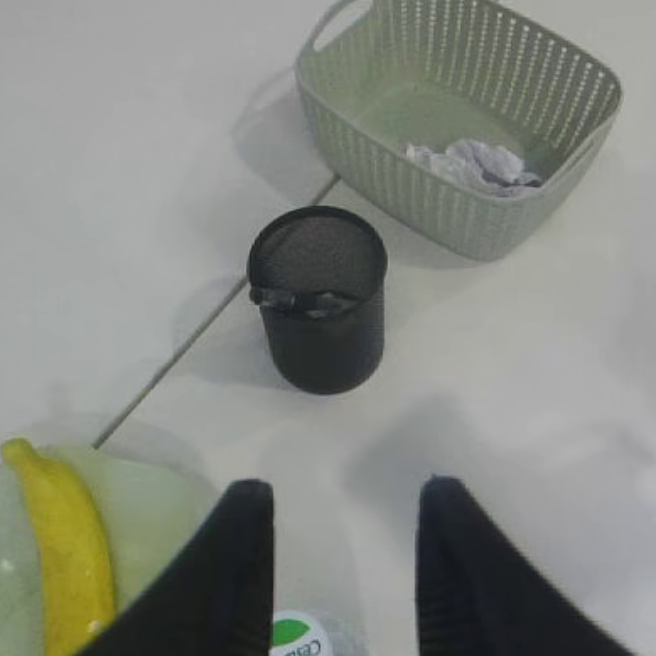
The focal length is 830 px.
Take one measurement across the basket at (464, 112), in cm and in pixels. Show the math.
Physical size ≈ 17.3 cm
Edges: (384, 212), (504, 6)
Apparent size = √((504 − 384)² + (212 − 6)²) = 238 px
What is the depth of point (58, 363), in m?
0.587
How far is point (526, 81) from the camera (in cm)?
63.4
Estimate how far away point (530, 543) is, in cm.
50.5
